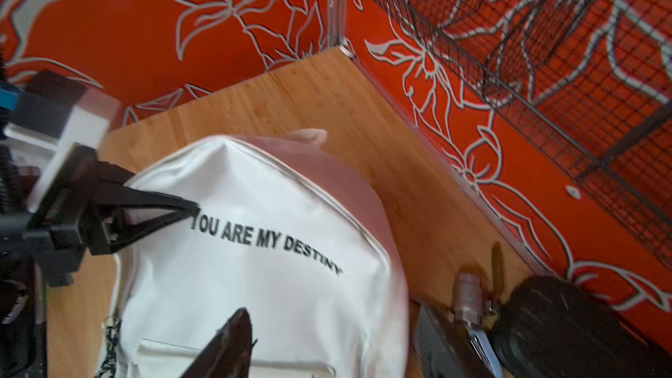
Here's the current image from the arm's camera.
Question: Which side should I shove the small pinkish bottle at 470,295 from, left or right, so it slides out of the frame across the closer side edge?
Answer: left

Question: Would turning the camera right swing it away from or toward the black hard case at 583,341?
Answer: toward

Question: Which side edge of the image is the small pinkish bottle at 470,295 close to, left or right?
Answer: right

